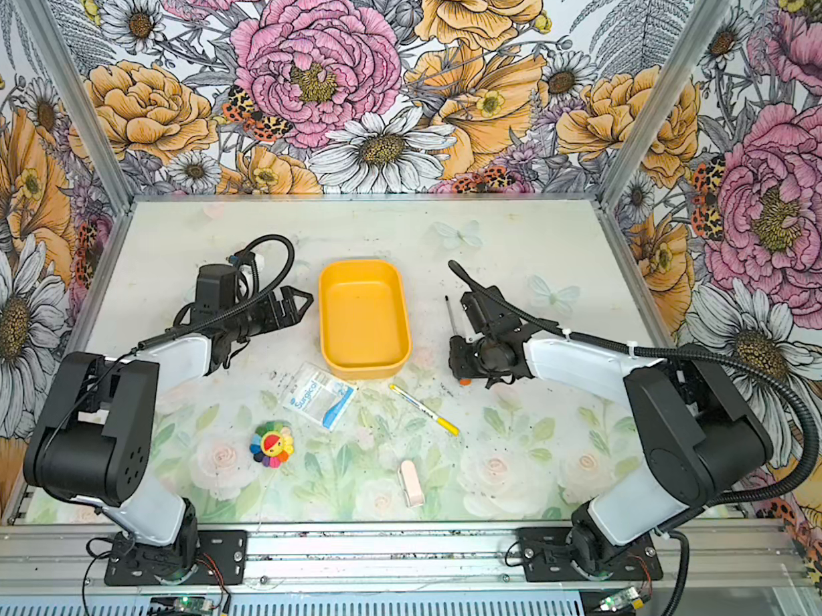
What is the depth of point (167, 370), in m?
0.577
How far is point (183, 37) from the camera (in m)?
0.968
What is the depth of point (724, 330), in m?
0.908
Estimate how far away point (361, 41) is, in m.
0.977
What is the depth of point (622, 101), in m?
1.080
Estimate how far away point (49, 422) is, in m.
0.474
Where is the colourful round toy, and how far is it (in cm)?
(272, 443), 84.9 cm
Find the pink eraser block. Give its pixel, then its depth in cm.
(414, 491), 79.1 cm
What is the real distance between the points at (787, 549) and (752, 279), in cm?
41.2
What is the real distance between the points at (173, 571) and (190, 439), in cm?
21.2
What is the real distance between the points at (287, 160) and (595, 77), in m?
0.682
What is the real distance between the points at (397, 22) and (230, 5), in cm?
30.8
